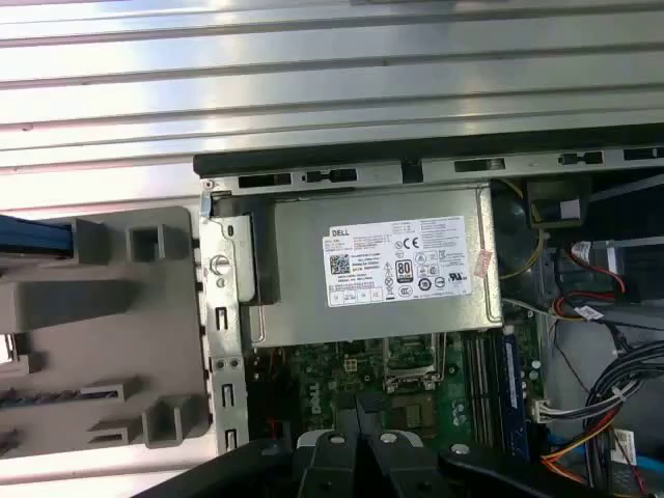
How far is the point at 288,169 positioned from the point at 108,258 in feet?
0.791

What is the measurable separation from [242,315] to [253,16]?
314mm

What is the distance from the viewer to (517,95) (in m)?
0.392

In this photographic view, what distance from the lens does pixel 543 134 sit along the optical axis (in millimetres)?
211

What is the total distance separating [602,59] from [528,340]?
0.926ft

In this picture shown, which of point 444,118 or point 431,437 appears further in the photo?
point 444,118

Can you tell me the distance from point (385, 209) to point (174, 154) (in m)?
0.244

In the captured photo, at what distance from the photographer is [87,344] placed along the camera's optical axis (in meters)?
0.361

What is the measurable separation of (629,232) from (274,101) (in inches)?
11.96

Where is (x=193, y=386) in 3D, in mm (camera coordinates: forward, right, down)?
(364, -122, 117)

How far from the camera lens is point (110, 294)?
0.340m

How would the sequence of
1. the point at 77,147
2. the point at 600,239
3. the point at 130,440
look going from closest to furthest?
the point at 600,239
the point at 130,440
the point at 77,147

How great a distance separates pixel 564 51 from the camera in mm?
395

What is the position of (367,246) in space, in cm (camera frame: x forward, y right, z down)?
(22.0, 2.0, -0.5)

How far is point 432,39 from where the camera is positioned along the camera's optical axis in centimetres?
39.0

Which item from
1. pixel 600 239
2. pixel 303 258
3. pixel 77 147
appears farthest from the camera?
pixel 77 147

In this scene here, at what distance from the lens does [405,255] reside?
220 mm

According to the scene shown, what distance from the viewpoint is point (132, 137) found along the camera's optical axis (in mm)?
378

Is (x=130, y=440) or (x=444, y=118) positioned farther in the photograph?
(x=444, y=118)

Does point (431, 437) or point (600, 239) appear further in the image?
point (431, 437)

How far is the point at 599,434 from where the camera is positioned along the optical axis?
31.1 cm

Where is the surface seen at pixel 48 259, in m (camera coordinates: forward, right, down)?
(0.326, -0.226, 0.004)

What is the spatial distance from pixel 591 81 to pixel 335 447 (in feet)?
1.439
